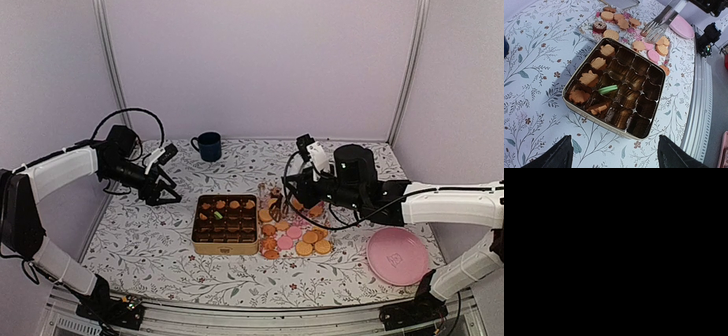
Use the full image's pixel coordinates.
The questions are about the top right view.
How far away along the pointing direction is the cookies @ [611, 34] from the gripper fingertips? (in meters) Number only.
0.303
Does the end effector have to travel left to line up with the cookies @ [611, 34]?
yep
